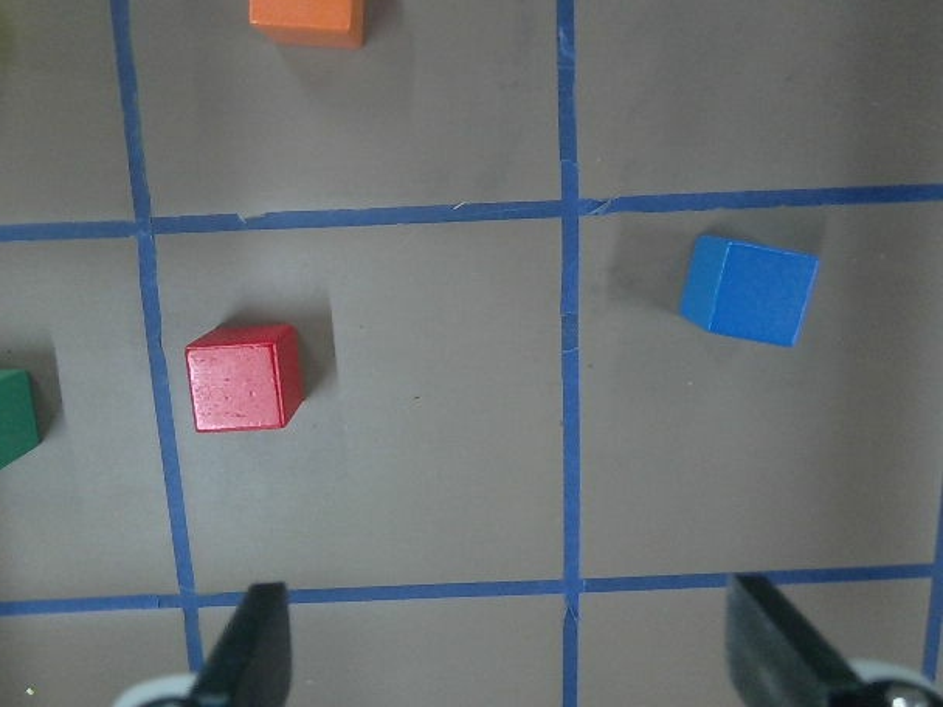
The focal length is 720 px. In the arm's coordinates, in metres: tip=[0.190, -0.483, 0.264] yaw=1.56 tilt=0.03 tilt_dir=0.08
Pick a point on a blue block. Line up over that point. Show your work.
Blue block: pixel (748, 292)
Spot straight below the gripper: (469, 367)
Error right in the picture: about 0.144 m
Error up in the picture: about 0.047 m
Picture right, in the arm's axes = (cos(yaw), sin(yaw)) = (cos(1.56), sin(1.56)) = (0.011, 1.000)
Picture up, in the arm's axes = (-sin(yaw), cos(yaw)) = (-1.000, 0.011)
Move = error right * picture right + error up * picture up = 0.144 * (0.011, 1.000) + 0.047 * (-1.000, 0.011) = (-0.045, 0.145) m
New position = tip + move = (0.190, -0.483) + (-0.045, 0.145) = (0.145, -0.338) m
Length of the move = sqrt((-0.045)^2 + 0.145^2) = 0.152 m
Lined up to begin with (within 0.02 m)? 0.152 >= 0.02, so no
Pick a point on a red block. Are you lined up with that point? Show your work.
Red block: pixel (245, 377)
Spot straight below the gripper: (469, 367)
Error right in the picture: about -0.120 m
Error up in the picture: about 0.007 m
Picture right, in the arm's axes = (cos(yaw), sin(yaw)) = (cos(1.56), sin(1.56)) = (0.011, 1.000)
Picture up, in the arm's axes = (-sin(yaw), cos(yaw)) = (-1.000, 0.011)
Move = error right * picture right + error up * picture up = -0.120 * (0.011, 1.000) + 0.007 * (-1.000, 0.011) = (-0.008, -0.120) m
New position = tip + move = (0.190, -0.483) + (-0.008, -0.120) = (0.182, -0.603) m
Length of the move = sqrt((-0.008)^2 + (-0.120)^2) = 0.120 m
Lined up (within 0.02 m)? 0.120 >= 0.02, so no
